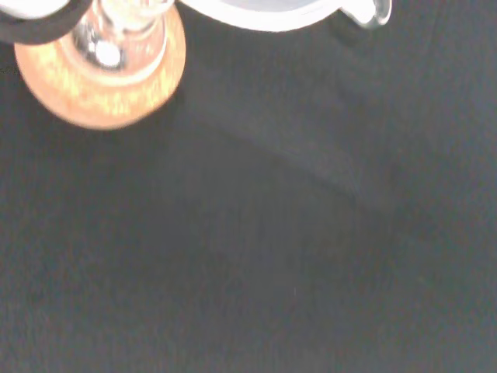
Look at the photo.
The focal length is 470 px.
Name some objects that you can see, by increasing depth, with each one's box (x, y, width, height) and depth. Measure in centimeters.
- clear glass object: [59, 0, 115, 86], 21.9 cm
- round wooden coaster: [15, 7, 171, 123], 22.0 cm

